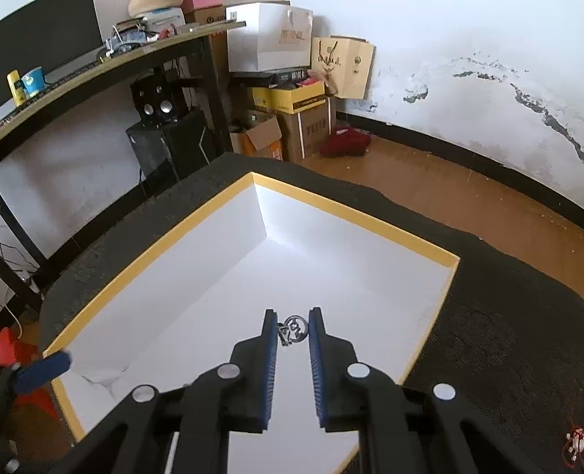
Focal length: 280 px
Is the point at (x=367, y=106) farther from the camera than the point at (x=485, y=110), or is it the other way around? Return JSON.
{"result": "point at (x=367, y=106)"}
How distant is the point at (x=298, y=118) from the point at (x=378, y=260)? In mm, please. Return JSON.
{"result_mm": 1126}
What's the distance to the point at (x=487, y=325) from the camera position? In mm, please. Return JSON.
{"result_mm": 256}
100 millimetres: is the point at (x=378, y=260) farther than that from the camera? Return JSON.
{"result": true}
